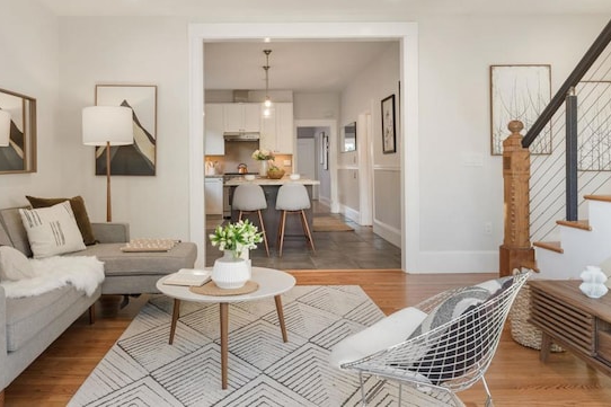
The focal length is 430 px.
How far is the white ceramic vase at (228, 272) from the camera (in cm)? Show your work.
Opposite edges: (212, 270), (251, 270)
Physical size: about 21.4 cm
Apparent size = 251 - 212 = 39 px
Depth = focal length * physical size / apparent size = 430 * 21.4 / 39 = 235.9 cm
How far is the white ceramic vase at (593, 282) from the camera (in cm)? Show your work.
Opposite edges: (593, 265), (593, 298)
Physical size: about 16.2 cm
Apparent size = 298 - 265 = 33 px
Depth = focal length * physical size / apparent size = 430 * 16.2 / 33 = 211.1 cm
